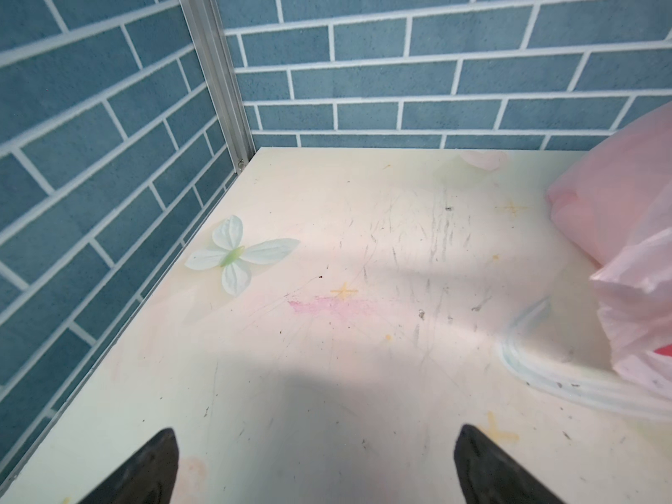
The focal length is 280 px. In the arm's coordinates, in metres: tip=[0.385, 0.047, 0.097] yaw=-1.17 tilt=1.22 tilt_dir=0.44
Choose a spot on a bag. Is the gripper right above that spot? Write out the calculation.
Bag: at (640, 200)
Where the gripper would land: (327, 489)
Gap right in the image ≈ 0.227 m
Gap up in the image ≈ 0.141 m
Image right, in the arm's axes = (cos(yaw), sin(yaw)) = (cos(-1.17), sin(-1.17)) = (0.390, -0.921)
Image up, in the arm's axes = (-sin(yaw), cos(yaw)) = (0.921, 0.390)
Move = gap right × image right + gap up × image up = 0.227 × (0.390, -0.921) + 0.141 × (0.921, 0.390) = (0.218, -0.154) m
Goal = tip + move = (0.385, 0.047) + (0.218, -0.154) = (0.603, -0.107) m
Distance to move = √(0.218² + (-0.154)²) = 0.267 m
Lined up (within 0.02 m)? 0.267 ≥ 0.02, so no
